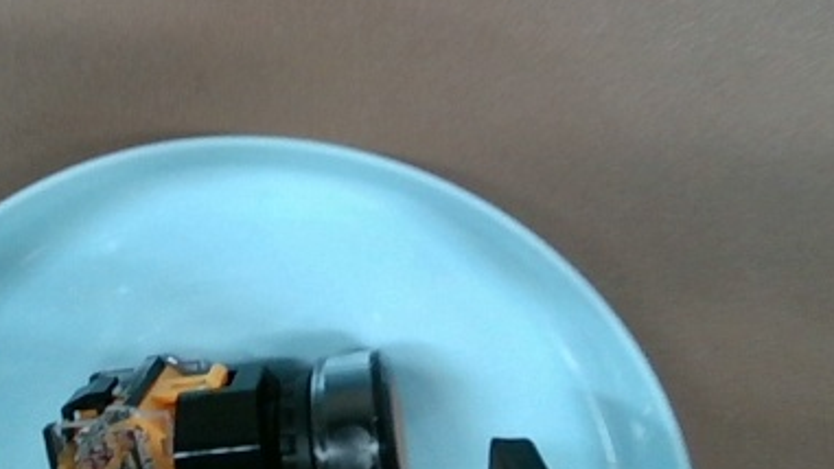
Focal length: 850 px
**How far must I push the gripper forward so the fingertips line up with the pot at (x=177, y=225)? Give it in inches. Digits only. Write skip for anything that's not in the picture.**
skip

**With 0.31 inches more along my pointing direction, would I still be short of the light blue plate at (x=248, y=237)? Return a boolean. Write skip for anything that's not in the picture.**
True

